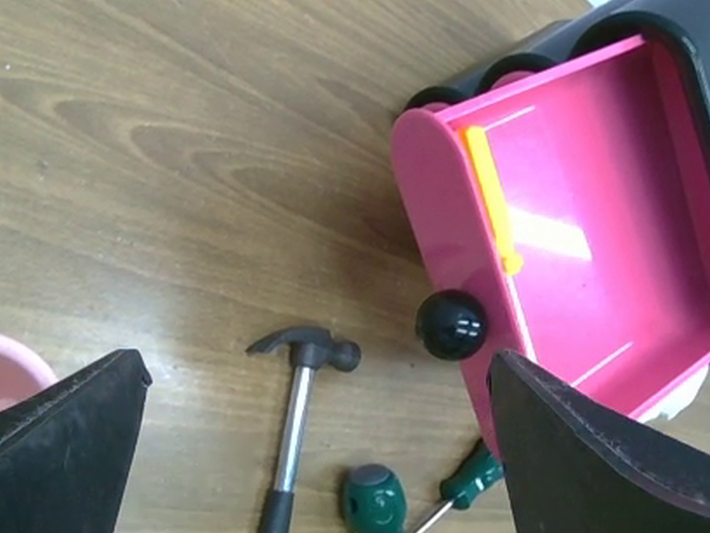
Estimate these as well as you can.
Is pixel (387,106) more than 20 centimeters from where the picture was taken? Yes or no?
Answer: Yes
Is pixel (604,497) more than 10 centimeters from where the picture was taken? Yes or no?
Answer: No
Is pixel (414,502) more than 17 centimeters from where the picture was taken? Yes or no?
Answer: Yes
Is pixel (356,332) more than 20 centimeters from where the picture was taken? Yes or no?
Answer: Yes
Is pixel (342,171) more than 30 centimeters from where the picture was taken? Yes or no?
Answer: Yes
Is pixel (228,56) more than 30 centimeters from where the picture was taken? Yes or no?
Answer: Yes
